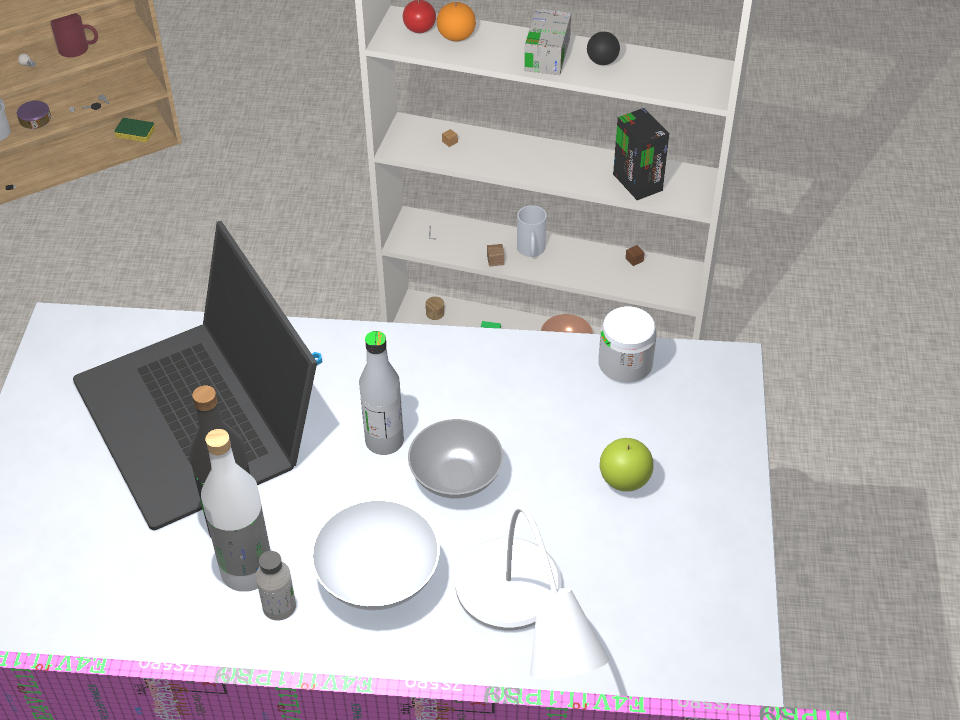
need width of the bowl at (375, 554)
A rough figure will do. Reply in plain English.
Probably around 0.2 metres.
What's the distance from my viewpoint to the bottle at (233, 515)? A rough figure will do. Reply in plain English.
Depth: 1.9 metres.
